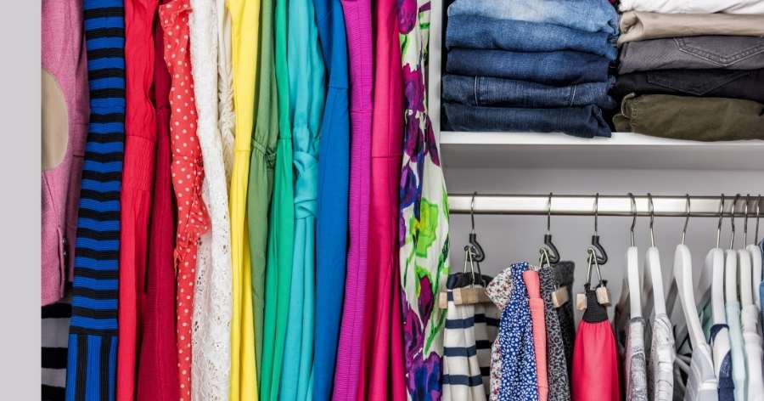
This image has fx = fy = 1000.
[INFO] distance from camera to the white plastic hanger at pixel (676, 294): 1.7 meters
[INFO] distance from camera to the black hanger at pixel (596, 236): 1.6 meters
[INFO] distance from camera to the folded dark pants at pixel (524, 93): 1.6 meters
